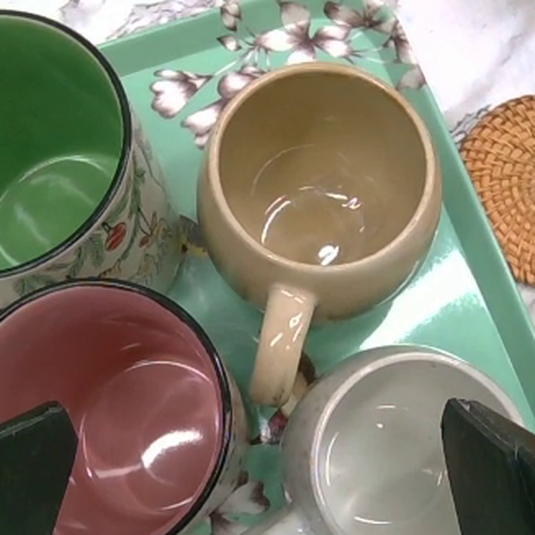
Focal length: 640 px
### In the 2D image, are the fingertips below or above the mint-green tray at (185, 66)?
below

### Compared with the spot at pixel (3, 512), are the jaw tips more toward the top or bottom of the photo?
top

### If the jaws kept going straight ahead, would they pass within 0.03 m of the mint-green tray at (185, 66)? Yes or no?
no

